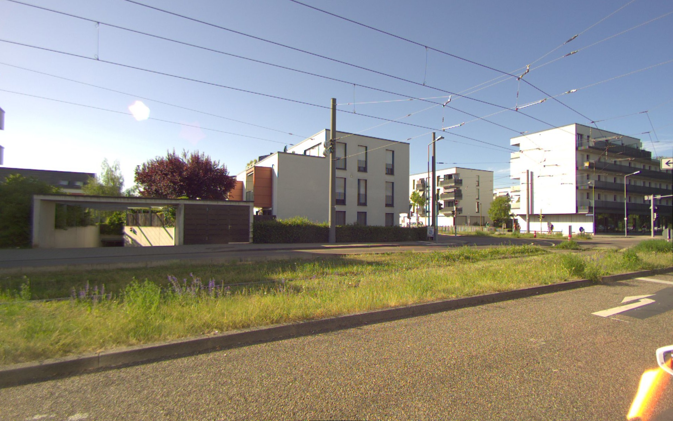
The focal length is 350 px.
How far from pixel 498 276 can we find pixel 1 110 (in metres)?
38.8

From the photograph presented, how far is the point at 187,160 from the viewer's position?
27.4m

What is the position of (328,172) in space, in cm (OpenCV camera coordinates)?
(-76, -282, 2462)

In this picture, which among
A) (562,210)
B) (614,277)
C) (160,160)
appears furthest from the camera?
(562,210)

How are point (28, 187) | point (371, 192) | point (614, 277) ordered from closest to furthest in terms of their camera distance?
point (614, 277)
point (28, 187)
point (371, 192)

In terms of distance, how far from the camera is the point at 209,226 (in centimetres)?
2089

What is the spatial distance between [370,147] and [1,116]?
101 feet

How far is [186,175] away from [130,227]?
22.9 feet

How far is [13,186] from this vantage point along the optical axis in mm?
19435

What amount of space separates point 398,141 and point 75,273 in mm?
28837

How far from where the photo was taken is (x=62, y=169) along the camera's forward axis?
199ft

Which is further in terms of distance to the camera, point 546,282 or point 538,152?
point 538,152

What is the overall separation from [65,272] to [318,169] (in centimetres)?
2105

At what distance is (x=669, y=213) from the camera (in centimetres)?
5740

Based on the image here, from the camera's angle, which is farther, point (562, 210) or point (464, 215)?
point (464, 215)

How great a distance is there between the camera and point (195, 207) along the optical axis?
2045 centimetres

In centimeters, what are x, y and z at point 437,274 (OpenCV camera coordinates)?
(250, 150, 872)

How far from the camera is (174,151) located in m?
27.8

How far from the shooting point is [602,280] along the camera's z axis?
8209 mm

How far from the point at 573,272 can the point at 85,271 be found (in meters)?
12.4

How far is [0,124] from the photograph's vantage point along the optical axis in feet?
92.9

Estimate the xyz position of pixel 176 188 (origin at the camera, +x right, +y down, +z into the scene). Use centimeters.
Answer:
(-1258, -183, 2666)
